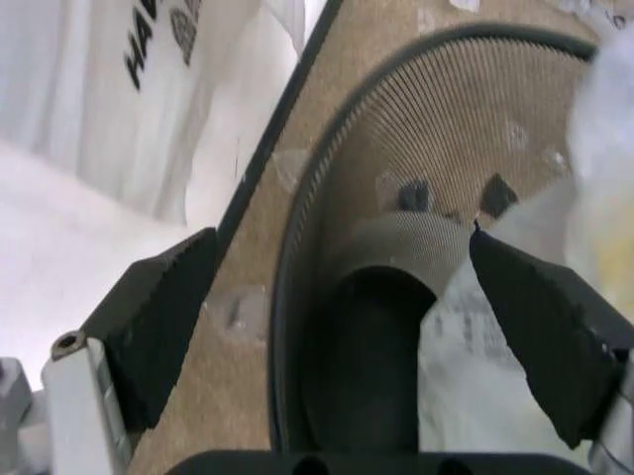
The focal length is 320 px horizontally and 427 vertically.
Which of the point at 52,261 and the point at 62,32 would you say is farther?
the point at 52,261

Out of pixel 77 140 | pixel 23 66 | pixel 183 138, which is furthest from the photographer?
pixel 183 138

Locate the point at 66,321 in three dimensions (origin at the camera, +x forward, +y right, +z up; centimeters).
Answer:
(24.9, -19.3, -4.7)

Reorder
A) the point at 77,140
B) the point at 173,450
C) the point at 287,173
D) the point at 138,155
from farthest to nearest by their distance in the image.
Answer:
the point at 287,173, the point at 173,450, the point at 138,155, the point at 77,140

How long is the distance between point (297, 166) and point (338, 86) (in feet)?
0.475

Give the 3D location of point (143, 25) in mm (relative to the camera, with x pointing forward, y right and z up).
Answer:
(185, -100, 94)

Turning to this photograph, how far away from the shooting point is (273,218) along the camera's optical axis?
52.5 centimetres

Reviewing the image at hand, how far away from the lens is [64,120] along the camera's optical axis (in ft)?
0.485

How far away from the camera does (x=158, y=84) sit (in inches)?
8.36

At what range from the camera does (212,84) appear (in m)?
0.296

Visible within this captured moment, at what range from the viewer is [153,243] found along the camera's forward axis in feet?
1.006

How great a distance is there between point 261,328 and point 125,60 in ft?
1.167

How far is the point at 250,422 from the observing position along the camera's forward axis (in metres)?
0.453

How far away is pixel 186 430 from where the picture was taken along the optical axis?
44.4cm

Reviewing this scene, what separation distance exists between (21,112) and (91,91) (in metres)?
0.036

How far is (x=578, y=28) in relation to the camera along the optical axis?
0.631 meters

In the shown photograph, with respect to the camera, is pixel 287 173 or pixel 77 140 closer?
pixel 77 140

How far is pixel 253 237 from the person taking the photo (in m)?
0.516

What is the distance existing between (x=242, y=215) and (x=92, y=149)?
1.142 feet

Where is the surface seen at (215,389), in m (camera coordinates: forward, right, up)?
(0.461, -0.143, -0.160)

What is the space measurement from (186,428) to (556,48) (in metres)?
0.495

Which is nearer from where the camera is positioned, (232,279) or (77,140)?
(77,140)

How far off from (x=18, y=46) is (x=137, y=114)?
0.251 feet
